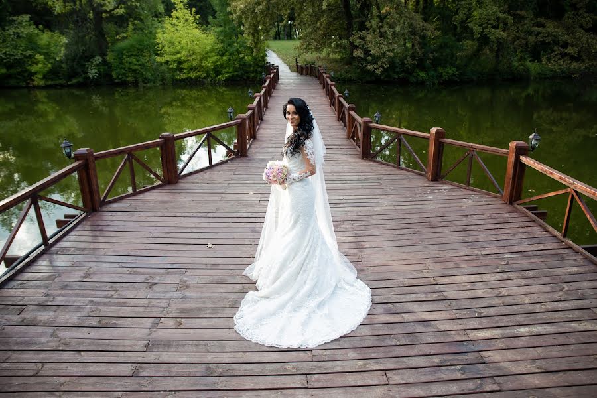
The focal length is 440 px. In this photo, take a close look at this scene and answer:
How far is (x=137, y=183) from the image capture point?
51.0 ft

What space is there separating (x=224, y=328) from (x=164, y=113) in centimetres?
2170

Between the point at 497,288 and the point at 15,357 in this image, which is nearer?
the point at 15,357

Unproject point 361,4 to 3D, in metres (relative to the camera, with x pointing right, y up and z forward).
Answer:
(4.26, 13.08, 29.52)

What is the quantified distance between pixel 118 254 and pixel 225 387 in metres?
2.95

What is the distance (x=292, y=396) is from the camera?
11.6ft

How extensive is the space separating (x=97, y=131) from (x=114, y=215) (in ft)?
50.1

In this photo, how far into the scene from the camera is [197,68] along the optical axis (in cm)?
3425

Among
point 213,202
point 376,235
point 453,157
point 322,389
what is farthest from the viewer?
point 453,157

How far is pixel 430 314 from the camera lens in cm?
456

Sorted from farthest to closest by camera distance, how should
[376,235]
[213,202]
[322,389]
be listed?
[213,202] → [376,235] → [322,389]

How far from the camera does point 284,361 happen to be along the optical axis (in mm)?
3916

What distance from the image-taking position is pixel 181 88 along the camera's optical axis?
33.2 meters

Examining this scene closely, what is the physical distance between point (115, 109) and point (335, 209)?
21.3 metres

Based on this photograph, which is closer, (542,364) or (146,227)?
(542,364)

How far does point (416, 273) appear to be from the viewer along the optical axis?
537 centimetres

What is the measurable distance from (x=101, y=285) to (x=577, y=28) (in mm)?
38818

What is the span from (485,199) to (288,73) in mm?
27917

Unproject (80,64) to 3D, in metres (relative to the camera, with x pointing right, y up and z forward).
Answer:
(-16.02, 9.88, 32.31)

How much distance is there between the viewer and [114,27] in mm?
35188

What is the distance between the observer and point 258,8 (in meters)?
25.6

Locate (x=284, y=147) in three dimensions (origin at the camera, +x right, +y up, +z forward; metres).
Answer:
(-0.14, 0.54, 4.60)

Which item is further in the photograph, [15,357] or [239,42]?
[239,42]
